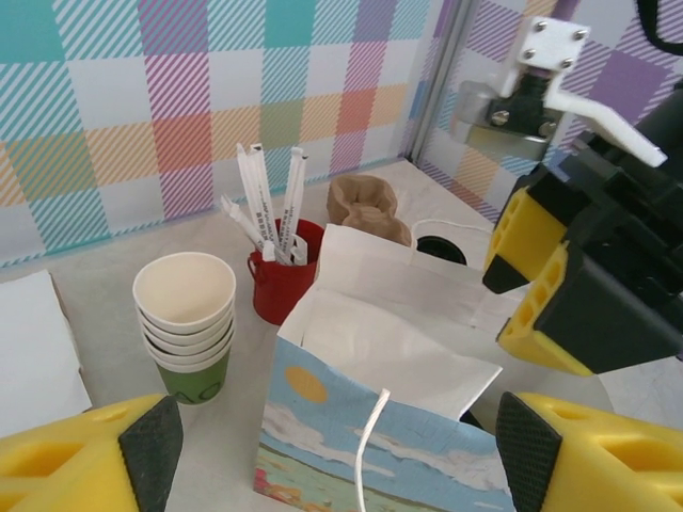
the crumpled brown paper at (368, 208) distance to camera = 65.2 centimetres.
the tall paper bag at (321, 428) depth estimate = 27.5 centimetres.
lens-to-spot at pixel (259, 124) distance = 70.5 centimetres.
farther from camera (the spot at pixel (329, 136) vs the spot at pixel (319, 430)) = The spot at pixel (329, 136).
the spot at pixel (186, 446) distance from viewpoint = 43.7 centimetres.
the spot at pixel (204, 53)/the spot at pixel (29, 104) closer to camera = The spot at pixel (29, 104).
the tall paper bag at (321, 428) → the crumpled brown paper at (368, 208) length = 42.6 centimetres.
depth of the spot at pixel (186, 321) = 44.4 centimetres.
